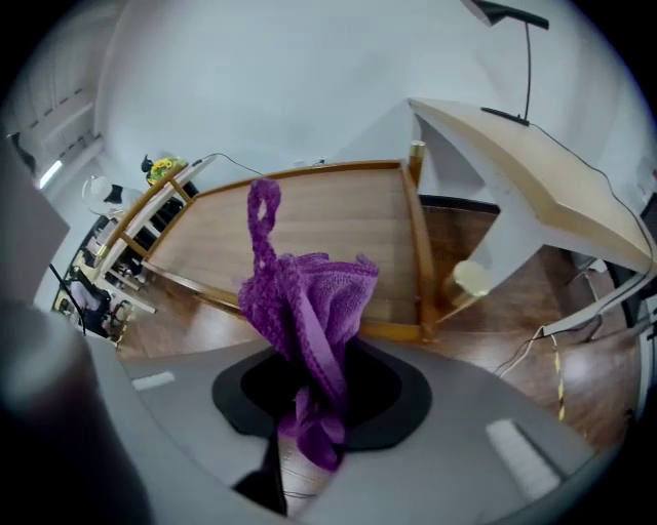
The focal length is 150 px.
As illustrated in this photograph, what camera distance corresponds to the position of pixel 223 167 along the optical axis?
115.2 cm

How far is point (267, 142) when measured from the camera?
915 mm

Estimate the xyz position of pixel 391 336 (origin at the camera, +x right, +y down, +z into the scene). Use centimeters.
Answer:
(4.8, 5.9, 10.7)

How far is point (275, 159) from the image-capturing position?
40.32 inches

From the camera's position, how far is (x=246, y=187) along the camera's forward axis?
1.089 ft

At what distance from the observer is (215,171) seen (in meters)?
1.198

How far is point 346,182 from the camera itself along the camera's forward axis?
0.790ft

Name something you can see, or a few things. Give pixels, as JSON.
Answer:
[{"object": "purple cloth", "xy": [308, 297]}]

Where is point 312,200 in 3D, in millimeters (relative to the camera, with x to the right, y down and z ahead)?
(-24, -92, 230)

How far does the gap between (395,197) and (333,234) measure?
0.105m

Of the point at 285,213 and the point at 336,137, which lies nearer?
the point at 285,213

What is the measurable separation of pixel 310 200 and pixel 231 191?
266 mm

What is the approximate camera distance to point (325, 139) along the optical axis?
0.835 meters

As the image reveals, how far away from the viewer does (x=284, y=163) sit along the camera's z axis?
1.039 meters

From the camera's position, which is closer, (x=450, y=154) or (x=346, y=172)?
(x=346, y=172)

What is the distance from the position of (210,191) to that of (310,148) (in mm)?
785

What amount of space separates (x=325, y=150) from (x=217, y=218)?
904 millimetres

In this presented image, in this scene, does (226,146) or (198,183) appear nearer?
(226,146)
